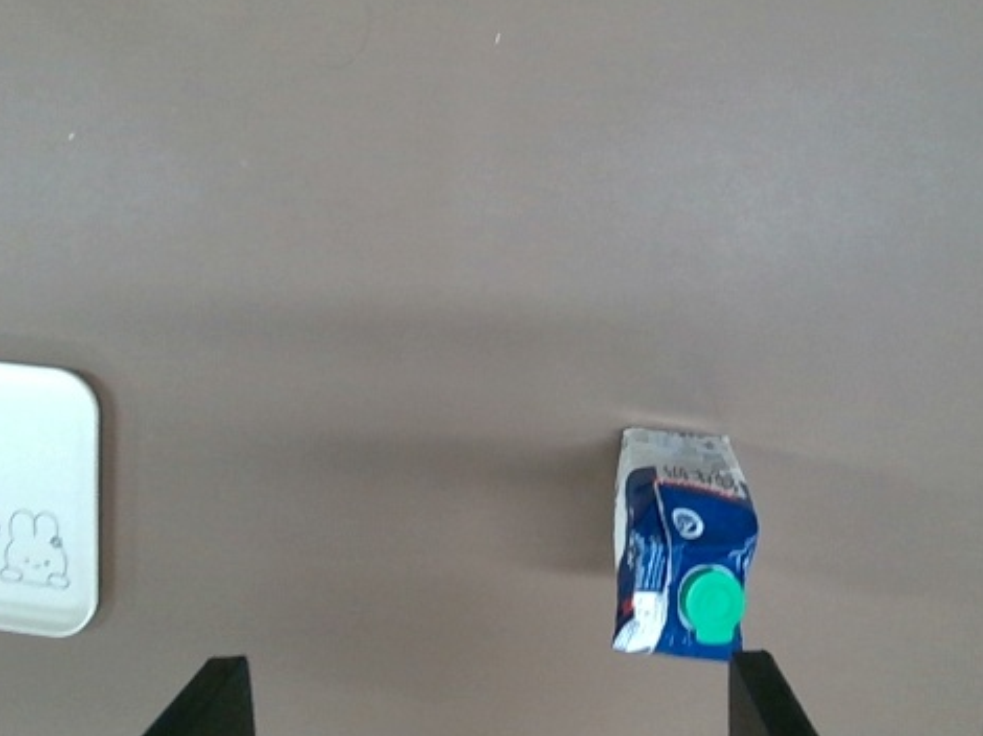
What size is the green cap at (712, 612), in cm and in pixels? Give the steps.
Actual size ≈ 3.8 cm
Edges: (712, 567), (712, 645)
Size in pixels = 645 − 567 = 78 px
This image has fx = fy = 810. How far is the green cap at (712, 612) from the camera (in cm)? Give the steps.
Distance from the camera = focal length × actual size ÷ size in pixels = 810 × 3.8 ÷ 78 = 39.5 cm
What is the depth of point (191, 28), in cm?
57.7
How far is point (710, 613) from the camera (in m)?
0.398
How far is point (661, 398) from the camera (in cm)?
58.4
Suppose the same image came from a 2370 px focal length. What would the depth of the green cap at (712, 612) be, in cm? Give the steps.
Distance from the camera = focal length × actual size ÷ size in pixels = 2370 × 3.8 ÷ 78 = 115.5 cm
